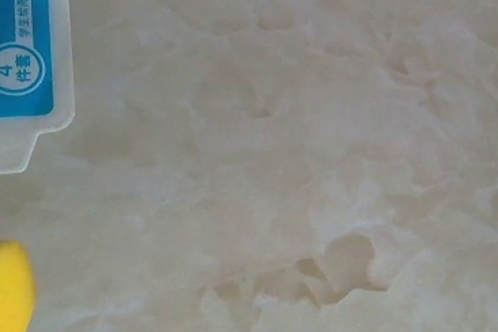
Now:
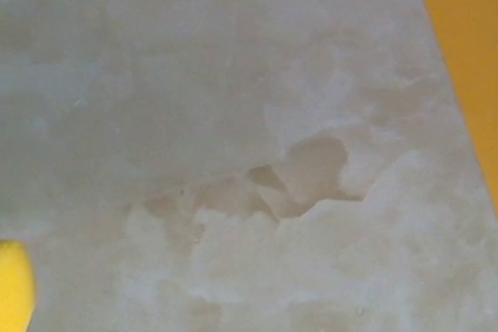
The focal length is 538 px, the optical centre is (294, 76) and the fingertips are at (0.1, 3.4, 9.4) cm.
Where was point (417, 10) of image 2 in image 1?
[428, 129]
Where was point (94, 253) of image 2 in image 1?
[175, 329]
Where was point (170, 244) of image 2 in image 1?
[234, 323]
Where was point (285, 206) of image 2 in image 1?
[325, 293]
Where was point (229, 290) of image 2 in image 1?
out of view
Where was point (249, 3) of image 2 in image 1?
[298, 122]
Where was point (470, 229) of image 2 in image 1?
[475, 320]
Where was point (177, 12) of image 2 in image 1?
[243, 129]
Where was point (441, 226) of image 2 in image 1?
[452, 317]
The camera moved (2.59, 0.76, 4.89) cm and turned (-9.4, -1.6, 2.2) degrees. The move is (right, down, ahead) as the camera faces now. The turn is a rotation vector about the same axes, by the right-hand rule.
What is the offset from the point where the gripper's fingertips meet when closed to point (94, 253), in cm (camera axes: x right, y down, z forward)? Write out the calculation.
Same point in image 1: (175, 329)
Lens distortion: small
Corrected for the turn = (175, 329) rotated by (9.4, 1.6, -2.2) degrees = (205, 231)
Disparity in x = 205 - 94 = 111 px
Pixels from centre = 205 - 294 = -89 px
Depth = (focal length * move right - pixels from centre * move ahead) / disparity = (538 * 2.59 - (-89) * 4.89) / 111 = (1393.42 - (-435.21)) / 111 = 1828.63 / 111 = 16.5 cm
Right of the camera = (x - centre x) * depth / focal length = (94 - 294) * 16.5 / 538 = -6.1 cm
Down from the camera = (y - centre y) * depth / focal length = (253 - 76) * 16.5 / 538 = 5.4 cm
From the fingertips = (right, down, depth) - fingertips = (-6.1, 5.4, 16.5) - (0.1, 3.4, 9.4) = (-6.2, 2.0, 7.1) cm
Between the fingers? no
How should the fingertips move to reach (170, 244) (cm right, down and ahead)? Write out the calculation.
Same point in image 1: (234, 323)
Lens distortion: small
Corrected for the turn = (234, 323) rotated by (9.4, 1.6, -2.2) degrees = (260, 224)
Disparity in x = 260 - 170 = 90 px
Pixels from centre = 260 - 294 = -34 px
Depth = (focal length * move right - pixels from centre * move ahead) / disparity = (538 * 2.59 - (-34) * 4.89) / 90 = (1393.42 - (-166.26)) / 90 = 1559.68 / 90 = 17.3 cm
Right of the camera = (x - centre x) * depth / focal length = (170 - 294) * 17.3 / 538 = -4.0 cm
Down from the camera = (y - centre y) * depth / focal length = (244 - 76) * 17.3 / 538 = 5.4 cm
From the fingertips = (right, down, depth) - fingertips = (-4.0, 5.4, 17.3) - (0.1, 3.4, 9.4) = (-4.1, 2.0, 7.9) cm
Between the fingers? no
